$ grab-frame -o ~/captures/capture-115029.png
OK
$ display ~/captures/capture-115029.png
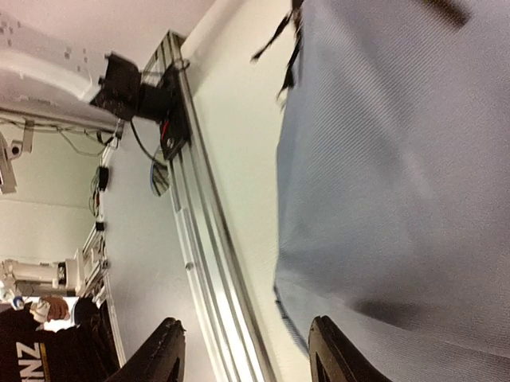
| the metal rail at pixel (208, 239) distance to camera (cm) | 34.3 |
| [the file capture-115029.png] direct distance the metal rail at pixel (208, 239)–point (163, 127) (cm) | 23.2 |
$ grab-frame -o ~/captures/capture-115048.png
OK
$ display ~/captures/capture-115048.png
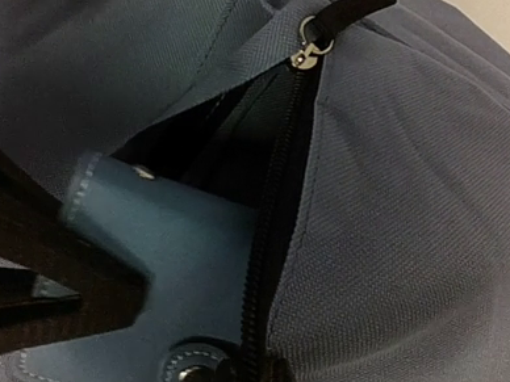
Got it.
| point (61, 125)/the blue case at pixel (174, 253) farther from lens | point (61, 125) |
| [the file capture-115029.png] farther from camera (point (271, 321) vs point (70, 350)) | point (70, 350) |
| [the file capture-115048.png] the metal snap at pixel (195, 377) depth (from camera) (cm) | 11.9 |
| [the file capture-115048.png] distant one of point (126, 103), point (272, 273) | point (126, 103) |
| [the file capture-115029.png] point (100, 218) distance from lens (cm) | 77.1 |
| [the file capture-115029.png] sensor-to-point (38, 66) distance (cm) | 26.3 |
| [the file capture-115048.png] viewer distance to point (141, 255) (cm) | 11.2 |
